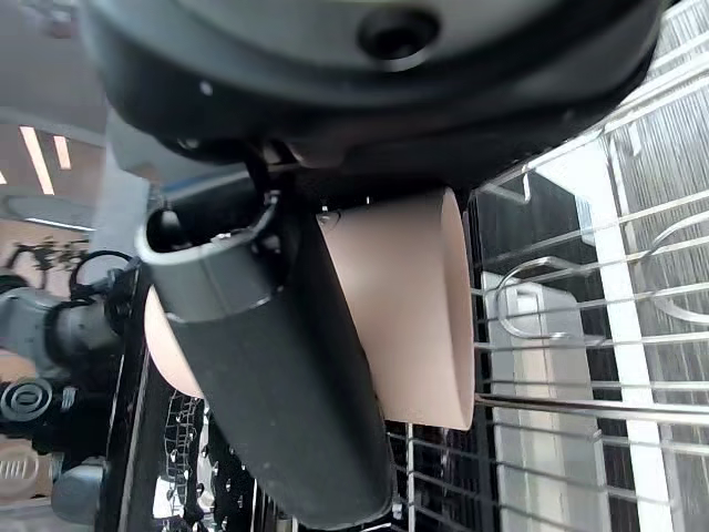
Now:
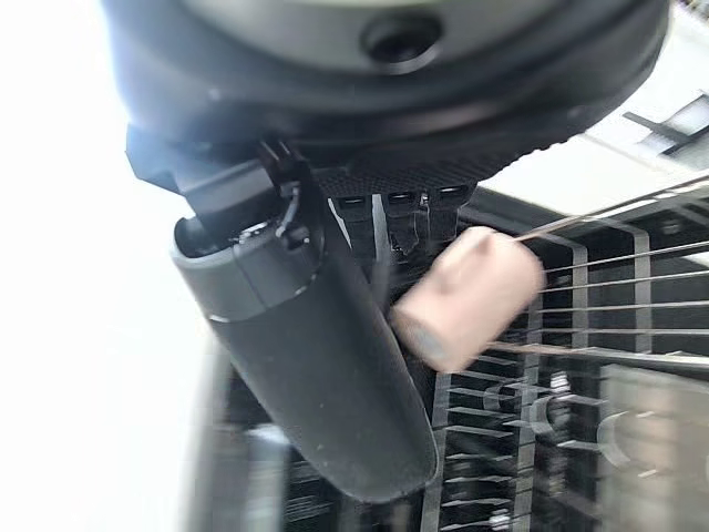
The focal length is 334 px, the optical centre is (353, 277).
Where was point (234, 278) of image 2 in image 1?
moved
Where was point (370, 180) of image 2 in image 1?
on the gripper
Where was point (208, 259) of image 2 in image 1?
moved
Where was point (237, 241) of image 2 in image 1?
moved
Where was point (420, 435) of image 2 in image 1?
on the gripper
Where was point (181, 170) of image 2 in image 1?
moved
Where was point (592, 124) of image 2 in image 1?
on the gripper
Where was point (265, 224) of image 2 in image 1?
moved
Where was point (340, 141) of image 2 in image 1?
on the gripper
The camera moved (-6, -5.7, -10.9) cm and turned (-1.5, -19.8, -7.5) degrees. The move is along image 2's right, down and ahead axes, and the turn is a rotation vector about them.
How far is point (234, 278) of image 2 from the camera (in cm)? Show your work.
Same point in image 1: it moved, so can't triangulate
Depth ~ 5.6 cm
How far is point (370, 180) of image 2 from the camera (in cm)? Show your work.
Same point in image 1: it moves with the camera, so can't triangulate
Depth ~ 7.7 cm
